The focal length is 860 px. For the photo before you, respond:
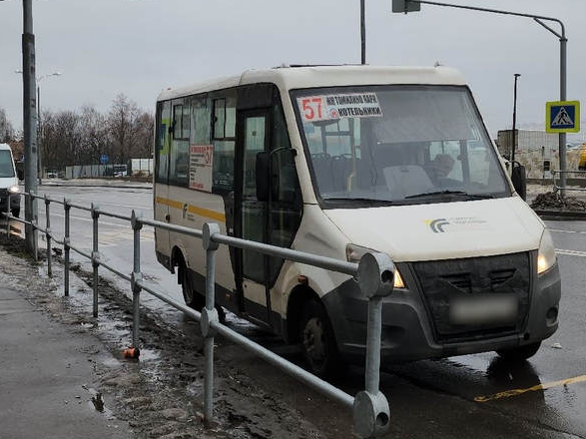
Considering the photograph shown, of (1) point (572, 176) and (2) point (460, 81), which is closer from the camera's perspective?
(2) point (460, 81)

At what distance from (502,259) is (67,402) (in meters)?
3.11

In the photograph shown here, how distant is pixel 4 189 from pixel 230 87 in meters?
20.8

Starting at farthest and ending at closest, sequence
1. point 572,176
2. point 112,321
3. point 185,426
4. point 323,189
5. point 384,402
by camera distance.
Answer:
point 572,176
point 112,321
point 323,189
point 185,426
point 384,402

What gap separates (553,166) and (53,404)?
40.2 meters

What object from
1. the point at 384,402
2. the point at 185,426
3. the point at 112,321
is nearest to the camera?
the point at 384,402

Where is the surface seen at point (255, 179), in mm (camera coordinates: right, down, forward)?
(-316, -340, 7237)

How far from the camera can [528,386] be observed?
20.8ft

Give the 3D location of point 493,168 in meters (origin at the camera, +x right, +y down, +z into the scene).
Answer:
(1.66, -0.42, 7.05)

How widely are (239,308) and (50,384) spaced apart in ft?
6.54

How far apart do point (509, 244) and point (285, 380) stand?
201cm

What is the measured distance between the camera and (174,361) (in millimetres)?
6895

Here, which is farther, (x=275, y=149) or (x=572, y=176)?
(x=572, y=176)

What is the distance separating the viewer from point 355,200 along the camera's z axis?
6.46 meters

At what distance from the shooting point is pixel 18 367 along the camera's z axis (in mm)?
6789

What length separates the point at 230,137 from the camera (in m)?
8.03

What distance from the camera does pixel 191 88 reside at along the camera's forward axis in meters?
9.35

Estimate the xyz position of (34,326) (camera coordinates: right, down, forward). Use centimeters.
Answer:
(-248, 103, 842)

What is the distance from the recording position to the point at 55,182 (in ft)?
254

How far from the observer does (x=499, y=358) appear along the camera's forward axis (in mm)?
7166

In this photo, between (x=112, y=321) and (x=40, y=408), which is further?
(x=112, y=321)

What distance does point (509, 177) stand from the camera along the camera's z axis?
7.15 meters

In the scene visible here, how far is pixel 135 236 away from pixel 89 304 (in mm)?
3056
